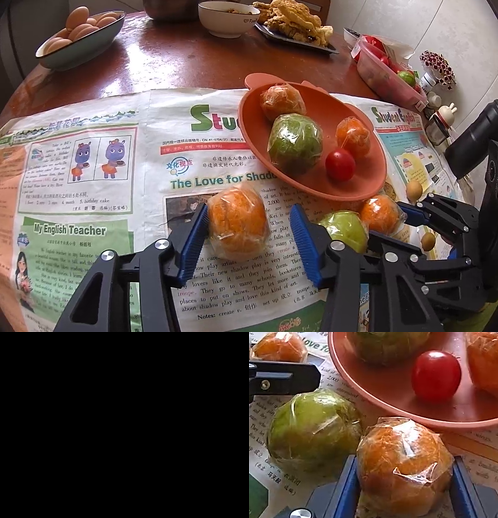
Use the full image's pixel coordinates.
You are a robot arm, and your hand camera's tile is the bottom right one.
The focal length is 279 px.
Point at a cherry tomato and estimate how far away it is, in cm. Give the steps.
Location: (436, 374)
Endpoints: (434, 403), (438, 351)
Apparent span = sqrt((438 - 434)**2 + (403 - 351)**2) = 52 px
Real span ~ 2.9 cm
Distance from the camera = focal length * real span / apparent span = 279 * 2.9 / 52 = 15.6 cm
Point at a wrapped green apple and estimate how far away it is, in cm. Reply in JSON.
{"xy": [315, 432], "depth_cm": 11.7}
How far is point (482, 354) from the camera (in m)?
0.138
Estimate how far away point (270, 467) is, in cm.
14.7
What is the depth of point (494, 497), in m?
0.089
